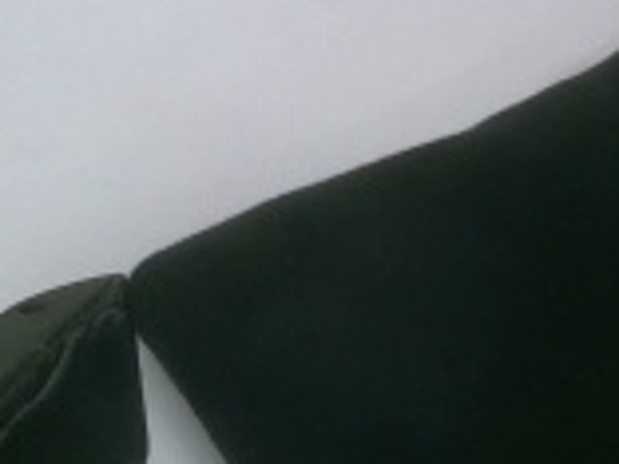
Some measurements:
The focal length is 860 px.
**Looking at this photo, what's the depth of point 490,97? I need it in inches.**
Roughly 10.4 inches.

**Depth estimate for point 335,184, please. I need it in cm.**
Roughly 20.5 centimeters.

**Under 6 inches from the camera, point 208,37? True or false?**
false

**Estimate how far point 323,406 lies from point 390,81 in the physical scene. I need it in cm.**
Best guess: 12.4 centimeters.

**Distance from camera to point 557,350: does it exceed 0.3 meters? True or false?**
false

